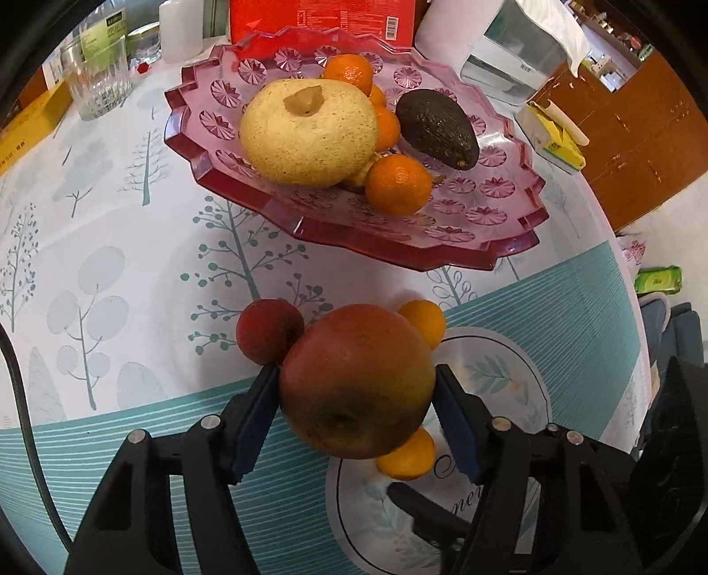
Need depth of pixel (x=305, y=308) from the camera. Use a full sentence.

Measured from the camera, pixel (x=305, y=308) is 0.155 metres away.

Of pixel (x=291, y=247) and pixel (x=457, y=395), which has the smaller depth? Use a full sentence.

Comparing how far pixel (x=291, y=247) and pixel (x=457, y=395) are from the camera, the nearer is pixel (x=457, y=395).

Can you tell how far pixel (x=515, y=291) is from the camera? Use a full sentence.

Seen from the camera, pixel (x=515, y=291) lies at a depth of 0.208 metres.

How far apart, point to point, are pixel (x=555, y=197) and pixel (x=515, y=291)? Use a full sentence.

Pixel (x=555, y=197) and pixel (x=515, y=291) sit about 0.229 metres from each other.

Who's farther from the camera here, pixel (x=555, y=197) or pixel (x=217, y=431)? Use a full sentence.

Of the two, pixel (x=555, y=197) and pixel (x=217, y=431), the farther is pixel (x=555, y=197).

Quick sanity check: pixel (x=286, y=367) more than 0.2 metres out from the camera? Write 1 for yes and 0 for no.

0

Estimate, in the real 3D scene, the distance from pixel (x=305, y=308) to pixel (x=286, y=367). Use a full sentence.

A string stretched from pixel (x=305, y=308) to pixel (x=286, y=367) would measure 0.056 metres.

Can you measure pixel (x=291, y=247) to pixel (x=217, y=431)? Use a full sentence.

The 3D distance between pixel (x=291, y=247) and pixel (x=217, y=431) comes to 0.118 metres.

